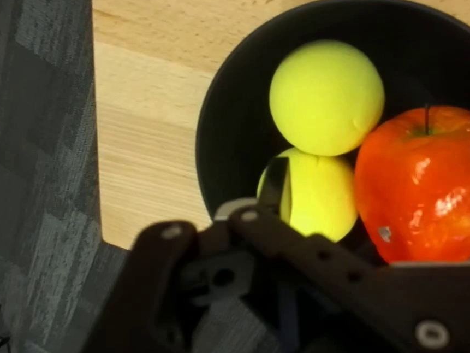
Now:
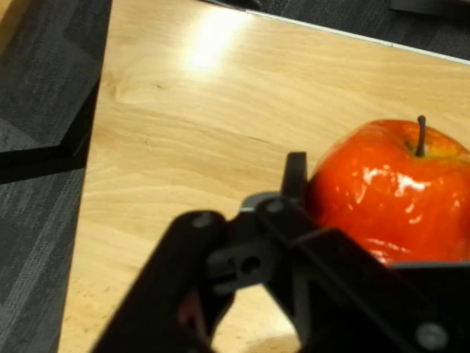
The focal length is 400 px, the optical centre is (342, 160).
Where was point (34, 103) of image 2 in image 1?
out of view
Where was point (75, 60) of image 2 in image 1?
out of view
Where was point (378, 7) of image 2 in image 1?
out of view
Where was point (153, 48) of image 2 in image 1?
out of view
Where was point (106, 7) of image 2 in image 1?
out of view
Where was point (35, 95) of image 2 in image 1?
out of view
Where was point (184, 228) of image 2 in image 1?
on the gripper
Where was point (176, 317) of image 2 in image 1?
on the gripper
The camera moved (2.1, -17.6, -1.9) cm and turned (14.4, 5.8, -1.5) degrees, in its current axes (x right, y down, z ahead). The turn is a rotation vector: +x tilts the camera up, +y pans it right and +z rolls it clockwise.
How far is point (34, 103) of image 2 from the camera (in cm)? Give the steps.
Match in image 1: out of view, so can't triangulate
Depth ≈ 112.2 cm
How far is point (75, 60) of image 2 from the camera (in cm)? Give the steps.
Match in image 1: out of view, so can't triangulate
Depth ≈ 109.8 cm
